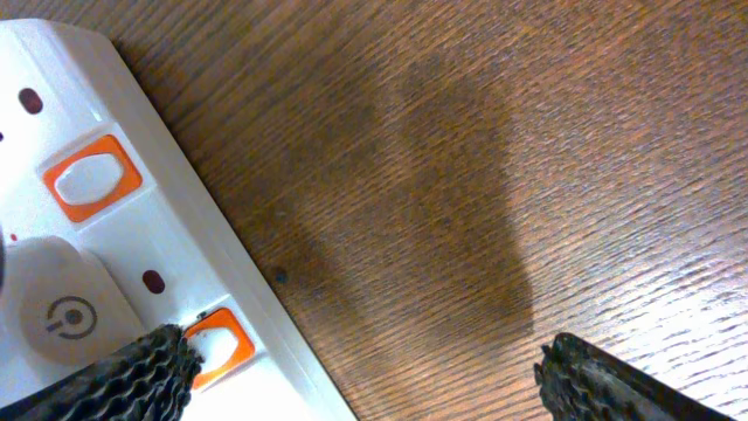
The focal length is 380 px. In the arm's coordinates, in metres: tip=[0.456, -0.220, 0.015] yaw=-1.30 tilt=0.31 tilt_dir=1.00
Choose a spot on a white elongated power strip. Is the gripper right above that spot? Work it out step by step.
White elongated power strip: at (74, 101)
Going straight down, the gripper lands at: (386, 307)
Error right in the picture: about -0.078 m
Error up in the picture: about 0.061 m
Picture right, in the arm's axes = (cos(yaw), sin(yaw)) = (cos(-1.30), sin(-1.30)) = (0.267, -0.964)
Picture up, in the arm's axes = (-sin(yaw), cos(yaw)) = (0.964, 0.267)
Move = error right * picture right + error up * picture up = -0.078 * (0.267, -0.964) + 0.061 * (0.964, 0.267) = (0.038, 0.091) m
Goal = tip + move = (0.456, -0.220) + (0.038, 0.091) = (0.494, -0.129) m
Distance to move = sqrt(0.038^2 + 0.091^2) = 0.099 m
Lined up (within 0.02 m)? 0.099 >= 0.02, so no
